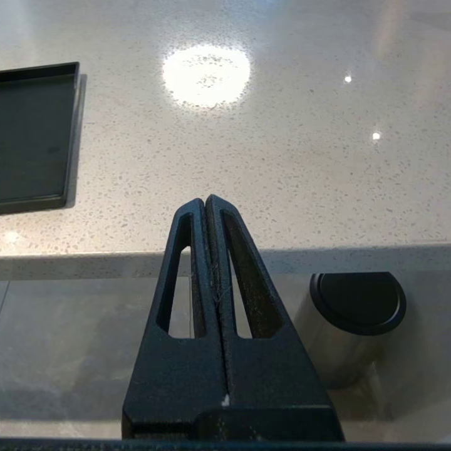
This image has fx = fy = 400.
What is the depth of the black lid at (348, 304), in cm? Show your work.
True span ≈ 18.1 cm
Edge pixels: (314, 304), (405, 304)
Span in the image = 405 - 314 = 91 px
Distance = focal length * true span / span in the image = 400 * 18.1 / 91 = 79.6 cm
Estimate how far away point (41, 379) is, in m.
1.02
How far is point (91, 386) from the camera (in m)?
1.00
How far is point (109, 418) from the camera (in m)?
0.95
